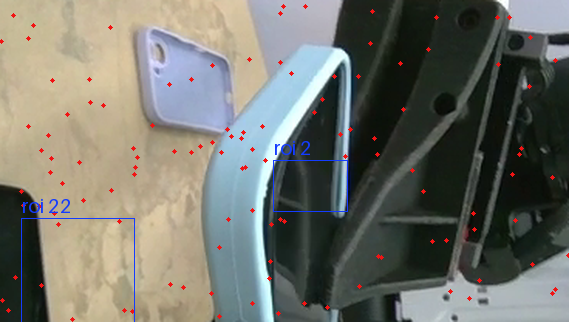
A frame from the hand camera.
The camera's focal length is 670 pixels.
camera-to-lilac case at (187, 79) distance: 0.59 metres
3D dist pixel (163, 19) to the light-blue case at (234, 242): 0.49 metres
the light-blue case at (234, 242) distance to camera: 0.11 metres
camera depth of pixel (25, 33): 0.40 metres
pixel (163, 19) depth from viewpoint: 0.57 metres
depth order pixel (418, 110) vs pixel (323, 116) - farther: pixel (418, 110)
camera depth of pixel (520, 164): 0.34 metres
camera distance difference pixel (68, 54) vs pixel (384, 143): 0.21 metres
